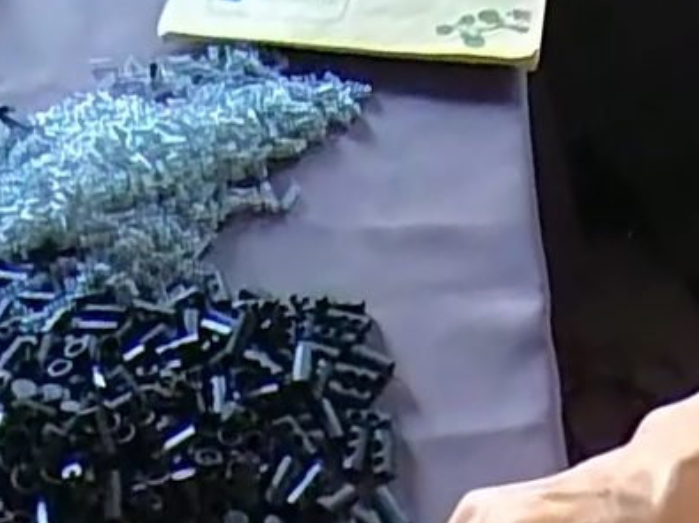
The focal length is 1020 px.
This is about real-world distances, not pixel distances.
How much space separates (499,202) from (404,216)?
0.05m

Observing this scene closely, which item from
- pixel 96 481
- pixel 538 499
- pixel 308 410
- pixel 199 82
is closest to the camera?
pixel 538 499

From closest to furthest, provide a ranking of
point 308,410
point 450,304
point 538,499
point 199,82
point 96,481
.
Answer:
point 538,499
point 96,481
point 308,410
point 450,304
point 199,82

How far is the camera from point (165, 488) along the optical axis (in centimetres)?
37.2

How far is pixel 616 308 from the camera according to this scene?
3.766 feet

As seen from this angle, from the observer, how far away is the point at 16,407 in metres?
0.38

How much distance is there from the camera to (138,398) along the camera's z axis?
1.291ft

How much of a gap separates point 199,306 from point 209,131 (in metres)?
0.10

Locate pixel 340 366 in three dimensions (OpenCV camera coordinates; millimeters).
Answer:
(-4, 43, 422)

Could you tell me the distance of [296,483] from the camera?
38.3cm

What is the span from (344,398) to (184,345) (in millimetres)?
70

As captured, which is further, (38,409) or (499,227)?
(499,227)

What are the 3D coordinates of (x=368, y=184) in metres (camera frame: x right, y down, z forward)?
(0.010, -0.038, 0.499)

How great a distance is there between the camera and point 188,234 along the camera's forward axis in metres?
0.47

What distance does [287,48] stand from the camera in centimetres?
54.6

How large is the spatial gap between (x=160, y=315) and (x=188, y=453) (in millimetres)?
78

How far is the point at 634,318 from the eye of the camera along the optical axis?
1.16m

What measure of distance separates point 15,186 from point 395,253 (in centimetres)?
18.7

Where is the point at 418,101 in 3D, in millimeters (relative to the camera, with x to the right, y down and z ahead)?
(36, -84, 529)

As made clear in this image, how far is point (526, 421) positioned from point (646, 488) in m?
0.09

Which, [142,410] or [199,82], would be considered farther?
[199,82]

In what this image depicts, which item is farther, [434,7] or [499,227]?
[434,7]

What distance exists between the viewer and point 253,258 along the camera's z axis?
1.524 feet
